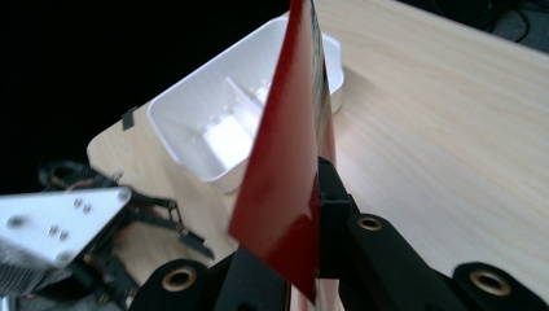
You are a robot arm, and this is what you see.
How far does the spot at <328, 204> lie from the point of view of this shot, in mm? 76 millimeters
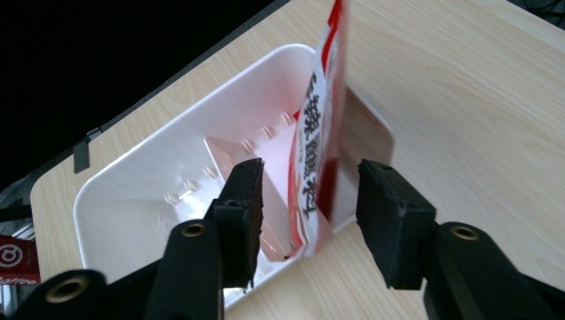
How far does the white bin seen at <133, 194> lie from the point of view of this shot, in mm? 281 millimeters
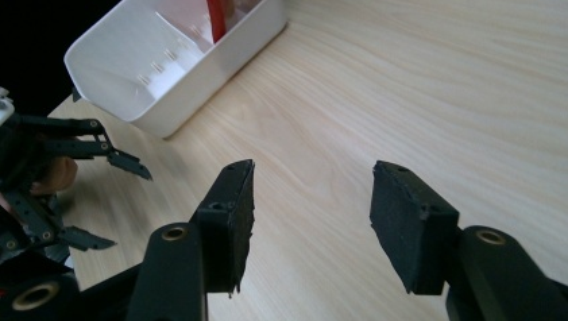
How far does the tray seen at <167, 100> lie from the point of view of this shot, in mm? 305 millimeters
